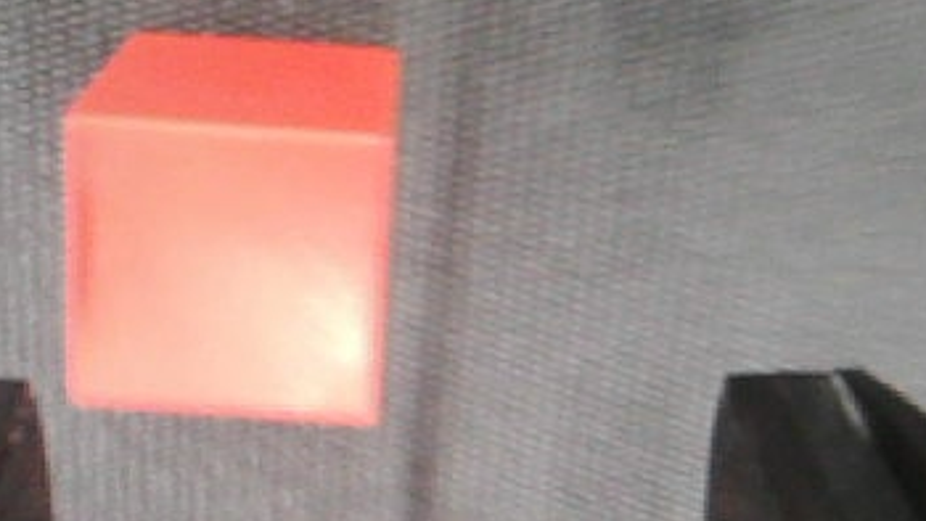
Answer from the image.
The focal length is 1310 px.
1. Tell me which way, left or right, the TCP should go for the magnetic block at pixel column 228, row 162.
Left, as far as I can tell.
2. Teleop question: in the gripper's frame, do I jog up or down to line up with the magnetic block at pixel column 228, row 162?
Move up.
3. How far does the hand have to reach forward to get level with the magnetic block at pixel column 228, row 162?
It's 1.6 centimetres.
